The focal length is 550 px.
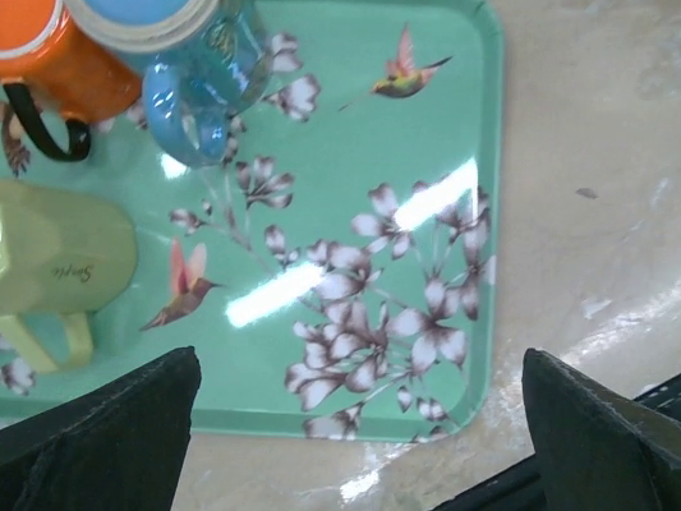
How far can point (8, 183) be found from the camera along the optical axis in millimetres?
307

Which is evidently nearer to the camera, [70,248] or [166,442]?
[166,442]

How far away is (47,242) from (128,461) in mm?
230

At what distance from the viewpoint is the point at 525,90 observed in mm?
371

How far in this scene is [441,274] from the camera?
0.37m

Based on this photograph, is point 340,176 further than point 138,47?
Yes

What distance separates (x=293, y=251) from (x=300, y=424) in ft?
0.38

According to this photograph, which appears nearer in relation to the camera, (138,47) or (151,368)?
(151,368)

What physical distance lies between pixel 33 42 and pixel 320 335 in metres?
0.23

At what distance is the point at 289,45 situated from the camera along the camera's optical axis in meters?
0.38

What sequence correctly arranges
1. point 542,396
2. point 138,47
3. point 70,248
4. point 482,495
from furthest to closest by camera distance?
point 482,495 > point 70,248 > point 138,47 > point 542,396

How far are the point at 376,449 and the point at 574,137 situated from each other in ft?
0.83

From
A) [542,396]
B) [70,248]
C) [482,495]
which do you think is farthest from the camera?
[482,495]

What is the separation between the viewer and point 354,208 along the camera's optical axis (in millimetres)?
375

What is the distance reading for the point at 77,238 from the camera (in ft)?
1.07

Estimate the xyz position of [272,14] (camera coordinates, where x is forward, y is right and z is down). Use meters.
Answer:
(0.386, -0.046, -0.165)

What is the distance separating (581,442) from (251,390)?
1.001 feet

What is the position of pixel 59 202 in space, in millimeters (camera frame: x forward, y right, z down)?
(324, -158, -30)

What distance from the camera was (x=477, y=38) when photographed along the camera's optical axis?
0.37 meters

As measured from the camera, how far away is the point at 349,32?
0.38 metres

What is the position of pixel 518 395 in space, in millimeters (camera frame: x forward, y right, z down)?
(365, 122, 96)

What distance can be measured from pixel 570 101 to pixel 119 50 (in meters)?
0.28

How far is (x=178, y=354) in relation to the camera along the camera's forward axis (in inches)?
5.41
